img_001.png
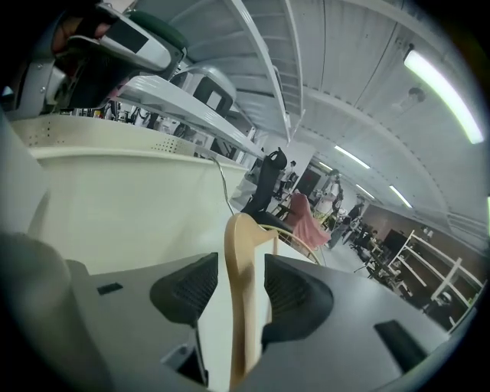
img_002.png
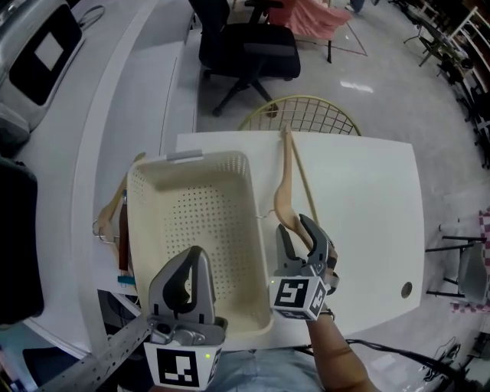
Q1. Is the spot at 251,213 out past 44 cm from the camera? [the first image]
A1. Yes

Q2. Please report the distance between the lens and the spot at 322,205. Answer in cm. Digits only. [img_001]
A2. 189.0

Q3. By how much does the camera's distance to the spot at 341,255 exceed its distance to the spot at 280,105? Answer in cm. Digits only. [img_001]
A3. 165.5

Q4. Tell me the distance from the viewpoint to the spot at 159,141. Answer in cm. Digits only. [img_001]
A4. 24.4

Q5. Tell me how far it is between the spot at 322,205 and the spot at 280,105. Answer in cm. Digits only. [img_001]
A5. 188.8

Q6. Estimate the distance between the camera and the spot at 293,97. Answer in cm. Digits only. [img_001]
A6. 102.9

